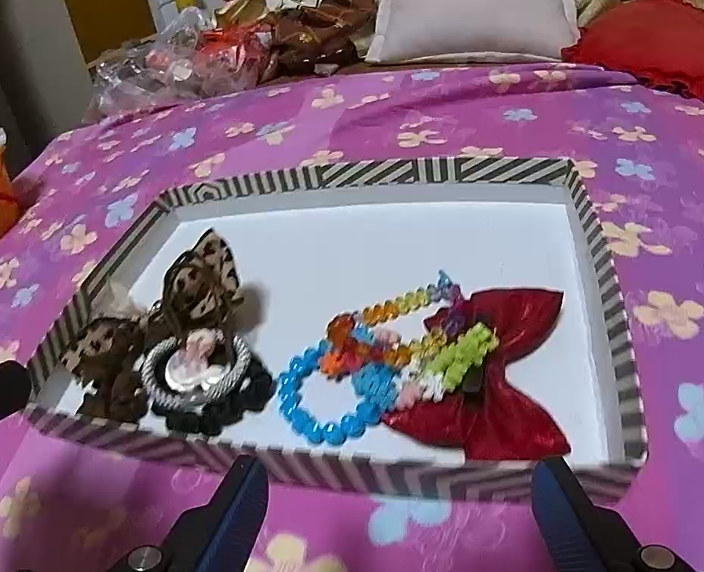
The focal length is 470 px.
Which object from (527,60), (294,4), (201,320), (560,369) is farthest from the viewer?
(294,4)

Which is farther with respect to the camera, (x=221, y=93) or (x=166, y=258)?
(x=221, y=93)

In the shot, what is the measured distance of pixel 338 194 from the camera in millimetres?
345

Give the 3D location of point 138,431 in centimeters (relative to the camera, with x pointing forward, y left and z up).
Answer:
(18.0, 9.4, -6.0)

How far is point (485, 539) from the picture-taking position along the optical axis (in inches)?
6.00

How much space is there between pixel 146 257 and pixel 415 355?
0.815ft

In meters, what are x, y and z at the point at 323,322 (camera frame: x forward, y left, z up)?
(0.260, 0.016, -0.020)

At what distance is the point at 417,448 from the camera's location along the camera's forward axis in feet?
0.61

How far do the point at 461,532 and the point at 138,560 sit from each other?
129 millimetres

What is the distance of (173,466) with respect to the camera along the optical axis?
206mm

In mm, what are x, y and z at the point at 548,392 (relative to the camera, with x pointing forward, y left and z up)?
(195, -89, -47)

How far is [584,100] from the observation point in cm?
47.5

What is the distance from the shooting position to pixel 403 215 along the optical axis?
0.33 meters

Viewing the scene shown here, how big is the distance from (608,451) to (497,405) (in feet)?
0.17

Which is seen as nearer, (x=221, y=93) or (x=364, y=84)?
(x=364, y=84)

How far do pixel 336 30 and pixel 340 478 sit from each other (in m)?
0.87

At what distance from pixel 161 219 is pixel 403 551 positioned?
12.76 inches

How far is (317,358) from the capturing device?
229 mm

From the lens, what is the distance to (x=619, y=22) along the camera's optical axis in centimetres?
60.2

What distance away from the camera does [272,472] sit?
177mm

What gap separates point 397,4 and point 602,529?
0.98m

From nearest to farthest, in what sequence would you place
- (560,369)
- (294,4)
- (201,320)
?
(560,369) → (201,320) → (294,4)

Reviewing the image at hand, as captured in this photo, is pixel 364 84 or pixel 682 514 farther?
pixel 364 84
